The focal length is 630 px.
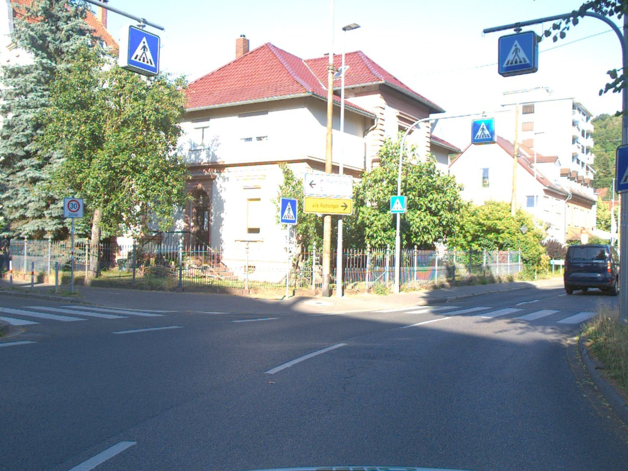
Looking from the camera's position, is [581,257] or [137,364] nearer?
[137,364]

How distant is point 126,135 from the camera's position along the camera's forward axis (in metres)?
22.4

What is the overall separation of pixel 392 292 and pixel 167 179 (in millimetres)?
9127

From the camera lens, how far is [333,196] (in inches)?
817

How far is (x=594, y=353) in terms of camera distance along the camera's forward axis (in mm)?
9264

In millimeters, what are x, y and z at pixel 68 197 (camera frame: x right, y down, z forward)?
(-9053, -1339, 23648)

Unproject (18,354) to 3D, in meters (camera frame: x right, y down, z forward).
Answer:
(-4.17, 1.61, 9.09)

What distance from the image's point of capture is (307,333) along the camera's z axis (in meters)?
12.0

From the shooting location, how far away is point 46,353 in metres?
9.33

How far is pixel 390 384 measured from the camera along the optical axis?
24.3 feet

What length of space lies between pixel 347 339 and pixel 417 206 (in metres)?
15.8

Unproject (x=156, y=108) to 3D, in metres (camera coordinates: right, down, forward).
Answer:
(-5.46, -4.20, 22.07)

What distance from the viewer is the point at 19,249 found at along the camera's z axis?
2935 centimetres

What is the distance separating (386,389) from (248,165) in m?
20.4

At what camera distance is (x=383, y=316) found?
54.0ft

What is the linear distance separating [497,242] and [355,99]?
14.7 m

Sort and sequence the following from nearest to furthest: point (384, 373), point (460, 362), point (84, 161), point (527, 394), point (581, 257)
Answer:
point (527, 394)
point (384, 373)
point (460, 362)
point (84, 161)
point (581, 257)

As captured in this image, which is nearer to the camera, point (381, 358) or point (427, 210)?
point (381, 358)

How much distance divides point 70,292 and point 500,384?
18364 millimetres

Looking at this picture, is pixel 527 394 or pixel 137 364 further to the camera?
pixel 137 364

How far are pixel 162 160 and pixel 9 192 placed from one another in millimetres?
8421

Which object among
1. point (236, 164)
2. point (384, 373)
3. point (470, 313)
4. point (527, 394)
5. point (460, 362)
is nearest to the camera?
point (527, 394)

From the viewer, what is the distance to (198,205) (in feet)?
97.0
